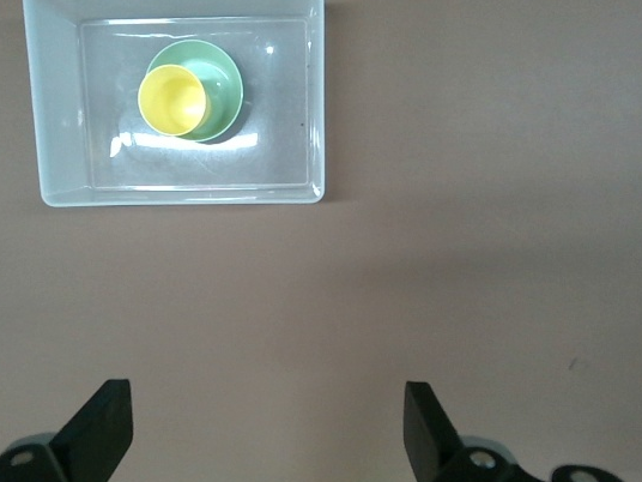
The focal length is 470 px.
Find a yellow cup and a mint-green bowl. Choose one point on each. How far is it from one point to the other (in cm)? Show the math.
Yellow cup: at (171, 94), depth ≈ 53.9 cm
Mint-green bowl: at (206, 60), depth ≈ 58.8 cm
Offset across the image ≈ 6.5 cm
Depth offset = 58.8 − 53.9 = 4.9 cm
Total distance = √(offset across the image² + depth offset²) = √(6.5² + 4.9²) = 8.1 cm
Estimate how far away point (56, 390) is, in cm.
65.8
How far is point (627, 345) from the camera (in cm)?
64.7
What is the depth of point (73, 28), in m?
0.579
